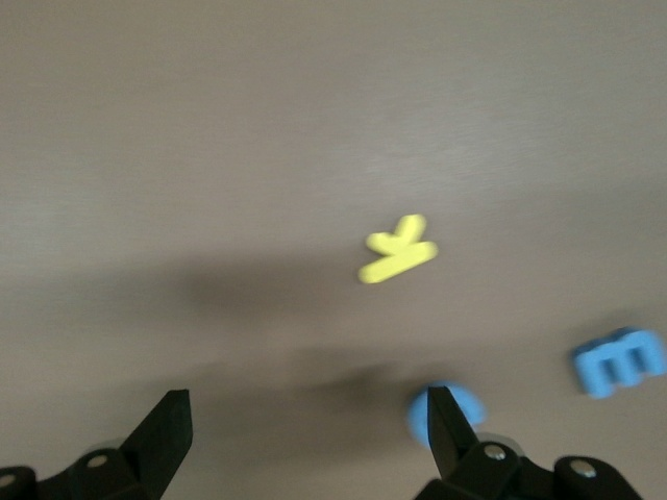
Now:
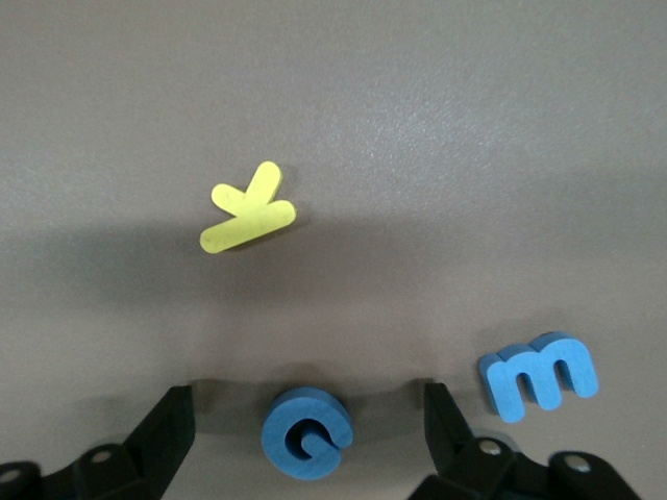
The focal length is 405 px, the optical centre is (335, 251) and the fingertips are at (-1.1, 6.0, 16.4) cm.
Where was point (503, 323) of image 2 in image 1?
[587, 322]
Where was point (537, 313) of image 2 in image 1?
[613, 312]
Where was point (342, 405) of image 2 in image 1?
[470, 391]
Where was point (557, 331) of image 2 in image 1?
[631, 326]
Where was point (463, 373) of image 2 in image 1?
[558, 362]
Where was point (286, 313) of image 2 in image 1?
[424, 324]
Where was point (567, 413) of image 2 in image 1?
[645, 388]
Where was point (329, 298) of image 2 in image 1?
[458, 311]
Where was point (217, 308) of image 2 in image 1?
[371, 324]
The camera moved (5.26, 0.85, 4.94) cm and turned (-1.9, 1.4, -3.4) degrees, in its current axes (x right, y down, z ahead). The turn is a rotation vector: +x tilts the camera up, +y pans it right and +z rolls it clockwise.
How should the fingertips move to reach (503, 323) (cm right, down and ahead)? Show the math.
Same point in image 1: (587, 322)
Lens distortion: small
Without the rotation = (587, 322) rotated by (1.9, -1.4, 3.4) degrees = (568, 322)
Shift in x = 568 - 503 = 65 px
Pixels from centre = 568 - 335 = 233 px
Depth = (focal length · move right - pixels from centre · move ahead) / shift = (405 · 5.26 - 233 · 4.94) / 65 = (2130.3 - 1151.02) / 65 = 979.28 / 65 = 15.1 cm
Right of the camera = (x - centre x) · depth / focal length = (503 - 335) · 15.1 / 405 = 6.3 cm
Down from the camera = (y - centre y) · depth / focal length = (323 - 251) · 15.1 / 405 = 2.7 cm
From the fingertips = (right, down, depth) - fingertips = (6.3, 2.7, 15.1) - (-1.1, 6.0, 16.4) = (7.4, -3.3, -1.3) cm
Between the fingers? no
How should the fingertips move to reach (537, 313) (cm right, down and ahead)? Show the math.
Same point in image 1: (613, 312)
Lens distortion: small
Without the rotation = (613, 312) rotated by (1.9, -1.4, 3.4) degrees = (594, 313)
Shift in x = 594 - 537 = 57 px
Pixels from centre = 594 - 335 = 259 px
Depth = (focal length · move right - pixels from centre · move ahead) / shift = (405 · 5.26 - 259 · 4.94) / 57 = (2130.3 - 1279.46) / 57 = 850.84 / 57 = 14.9 cm
Right of the camera = (x - centre x) · depth / focal length = (537 - 335) · 14.9 / 405 = 7.4 cm
Down from the camera = (y - centre y) · depth / focal length = (313 - 251) · 14.9 / 405 = 2.3 cm
From the fingertips = (right, down, depth) - fingertips = (7.4, 2.3, 14.9) - (-1.1, 6.0, 16.4) = (8.5, -3.7, -1.5) cm
Between the fingers? no
